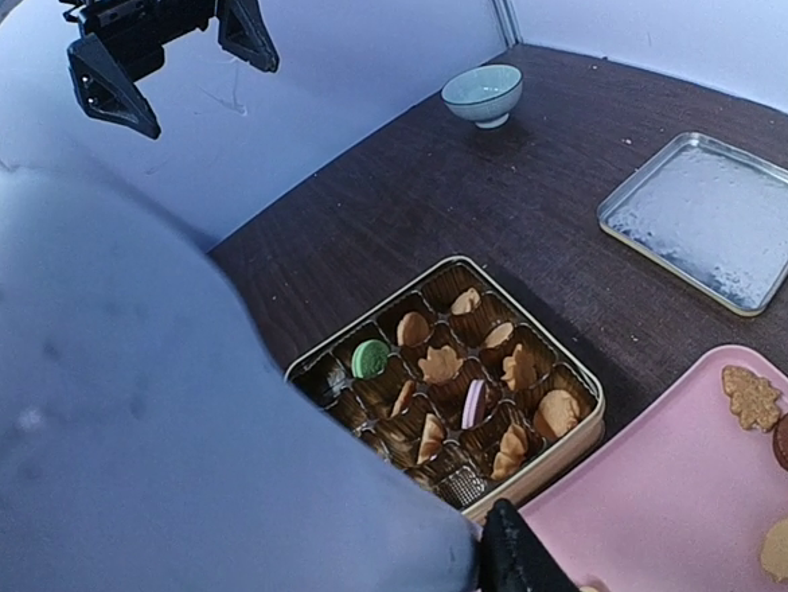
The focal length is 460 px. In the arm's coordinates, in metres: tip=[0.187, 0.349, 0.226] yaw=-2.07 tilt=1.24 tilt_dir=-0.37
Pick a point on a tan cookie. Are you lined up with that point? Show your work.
Tan cookie: pixel (441, 363)
Going straight down, the gripper lands at: (533, 590)
Offset right in the picture ≈ -0.040 m
Offset up in the picture ≈ 0.166 m
Picture right, in the arm's axes = (cos(yaw), sin(yaw)) = (cos(-2.07), sin(-2.07)) = (-0.479, -0.878)
Picture up, in the arm's axes = (-sin(yaw), cos(yaw)) = (0.878, -0.479)
Move = offset right × picture right + offset up × picture up = -0.040 × (-0.479, -0.878) + 0.166 × (0.878, -0.479) = (0.165, -0.044) m
New position = tip + move = (0.187, 0.349) + (0.165, -0.044) = (0.352, 0.305) m
Distance to move = √(0.165² + (-0.044)²) = 0.171 m
Lined up (within 0.02 m)? 0.171 ≥ 0.02, so no
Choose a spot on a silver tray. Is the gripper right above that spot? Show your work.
Silver tray: pixel (725, 218)
Going straight down, the gripper lands at: (533, 590)
Offset right in the picture ≈ 0.238 m
Offset up in the picture ≈ 0.256 m
Picture right, in the arm's axes = (cos(yaw), sin(yaw)) = (cos(-2.07), sin(-2.07)) = (-0.479, -0.878)
Picture up, in the arm's axes = (-sin(yaw), cos(yaw)) = (0.878, -0.479)
Move = offset right × picture right + offset up × picture up = 0.238 × (-0.479, -0.878) + 0.256 × (0.878, -0.479) = (0.111, -0.332) m
New position = tip + move = (0.187, 0.349) + (0.111, -0.332) = (0.298, 0.017) m
Distance to move = √(0.111² + (-0.332)²) = 0.350 m
Lined up (within 0.02 m)? 0.350 ≥ 0.02, so no
